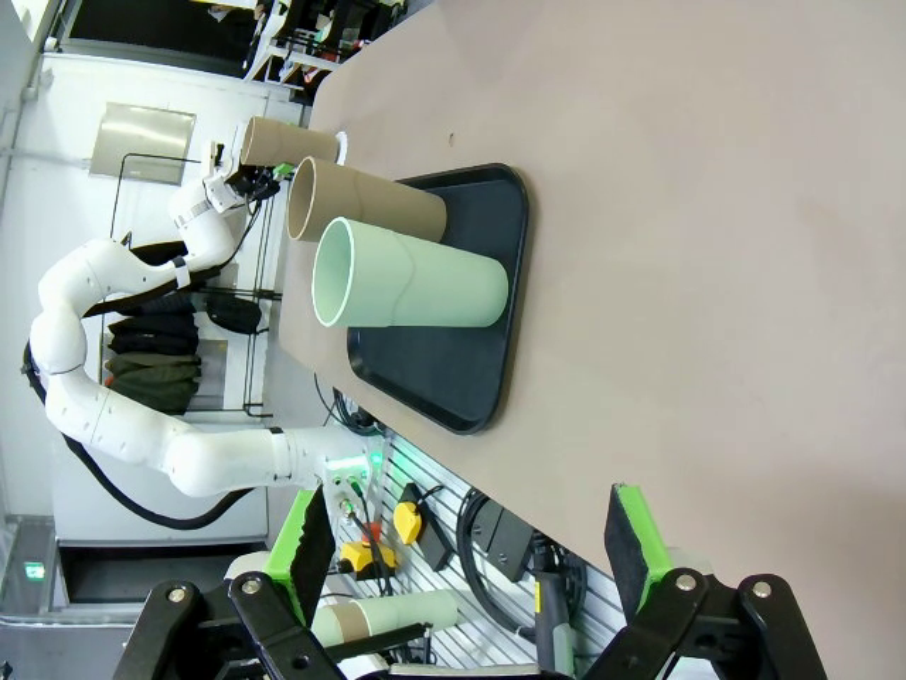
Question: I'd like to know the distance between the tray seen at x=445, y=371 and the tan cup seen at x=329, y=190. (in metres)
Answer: about 0.222m

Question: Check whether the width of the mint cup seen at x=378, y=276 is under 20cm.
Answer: yes

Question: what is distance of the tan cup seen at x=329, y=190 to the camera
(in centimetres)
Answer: about 45.9cm

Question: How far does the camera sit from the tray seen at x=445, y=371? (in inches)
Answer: about 21.5in

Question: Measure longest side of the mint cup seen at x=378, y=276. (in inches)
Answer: about 6.7in

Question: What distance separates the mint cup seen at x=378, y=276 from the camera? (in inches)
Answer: about 14.8in

